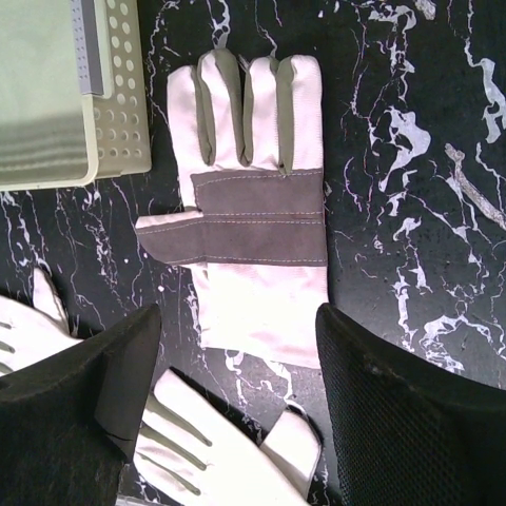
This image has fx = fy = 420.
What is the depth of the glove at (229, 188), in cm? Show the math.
Real size ≈ 25.0 cm
Opposite edges: (227, 50), (233, 349)
Apparent size = √((233 − 227)² + (349 − 50)²) = 299 px
Distance = focal length × real size ÷ apparent size = 420 × 25.0 ÷ 299 = 35.1 cm
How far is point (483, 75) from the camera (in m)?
0.26
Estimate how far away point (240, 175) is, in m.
0.34
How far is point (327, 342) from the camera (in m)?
0.13
